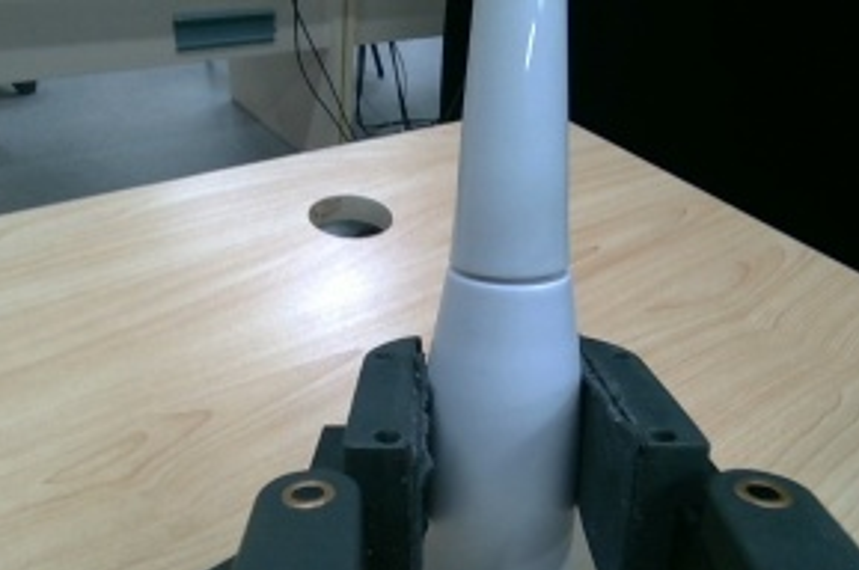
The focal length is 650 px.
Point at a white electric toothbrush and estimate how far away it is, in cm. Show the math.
Location: (503, 357)
Edges: (432, 355), (578, 357)
Span in pixels = sqrt((578 - 432)^2 + (357 - 355)^2) = 146 px
Real span: about 2.1 cm
Distance = focal length * real span / span in pixels = 650 * 2.1 / 146 = 9.3 cm
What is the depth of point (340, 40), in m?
1.430
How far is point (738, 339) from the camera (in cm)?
33.6
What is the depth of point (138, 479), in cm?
23.1
